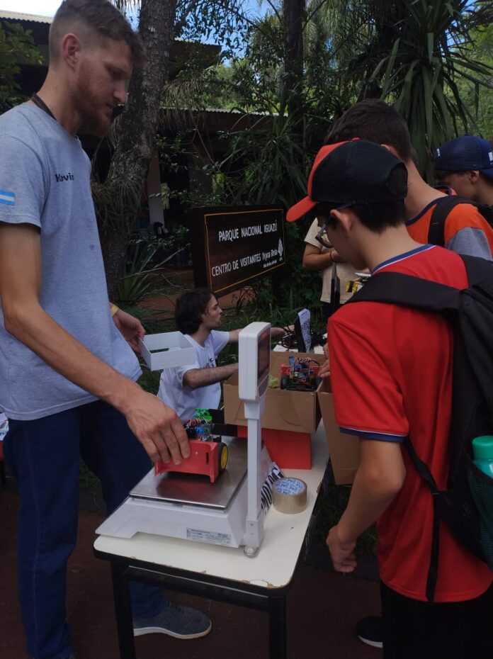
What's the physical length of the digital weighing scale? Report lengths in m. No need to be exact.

0.5

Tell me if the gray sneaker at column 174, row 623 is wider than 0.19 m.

nope

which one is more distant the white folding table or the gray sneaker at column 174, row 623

gray sneaker

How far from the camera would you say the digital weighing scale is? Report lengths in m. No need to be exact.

1.5

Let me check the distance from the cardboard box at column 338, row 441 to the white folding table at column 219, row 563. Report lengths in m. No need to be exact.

0.4

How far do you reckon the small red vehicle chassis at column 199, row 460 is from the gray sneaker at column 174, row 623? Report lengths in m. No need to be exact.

0.8

